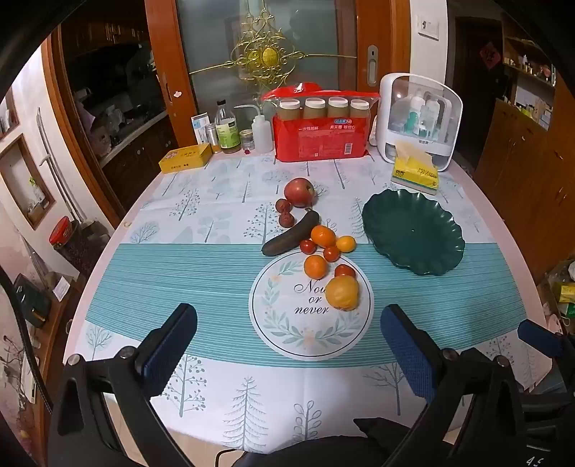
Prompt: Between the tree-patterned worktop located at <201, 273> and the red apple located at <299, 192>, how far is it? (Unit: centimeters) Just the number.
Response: 26

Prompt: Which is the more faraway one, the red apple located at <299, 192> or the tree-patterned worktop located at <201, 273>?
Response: red apple

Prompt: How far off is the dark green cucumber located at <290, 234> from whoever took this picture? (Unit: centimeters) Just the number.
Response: 40

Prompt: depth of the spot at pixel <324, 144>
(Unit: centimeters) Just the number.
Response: 59

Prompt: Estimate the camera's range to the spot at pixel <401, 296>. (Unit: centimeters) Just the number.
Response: 33

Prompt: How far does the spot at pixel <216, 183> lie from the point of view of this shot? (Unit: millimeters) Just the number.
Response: 597

